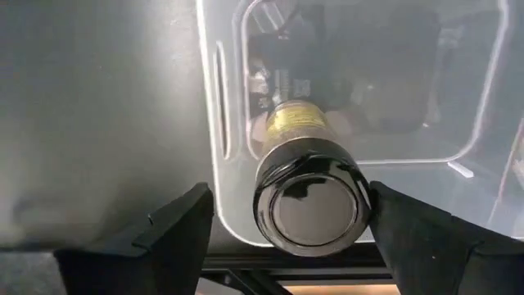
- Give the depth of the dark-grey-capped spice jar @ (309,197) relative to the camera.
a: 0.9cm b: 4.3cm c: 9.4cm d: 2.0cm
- c
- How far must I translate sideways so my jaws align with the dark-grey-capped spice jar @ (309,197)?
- 0.6cm right
